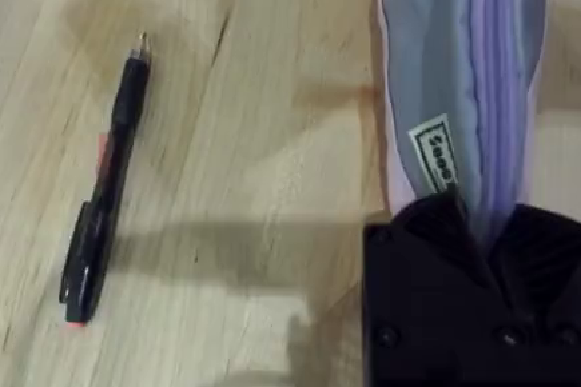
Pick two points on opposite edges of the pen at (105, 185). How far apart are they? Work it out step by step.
Real span ≈ 14.6 cm
Edges: (71, 322), (143, 34)
Span in the image = √((143 − 71)² + (322 − 34)²) = 297 px
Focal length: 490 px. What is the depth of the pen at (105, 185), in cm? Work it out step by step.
Distance = focal length × real span / span in the image = 490 × 14.6 / 297 = 24.1 cm
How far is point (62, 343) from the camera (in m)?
0.219
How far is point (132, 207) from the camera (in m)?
0.236
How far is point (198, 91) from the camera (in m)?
0.253
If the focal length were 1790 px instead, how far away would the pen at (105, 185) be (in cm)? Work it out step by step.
Distance = focal length × real span / span in the image = 1790 × 14.6 / 297 = 88.0 cm
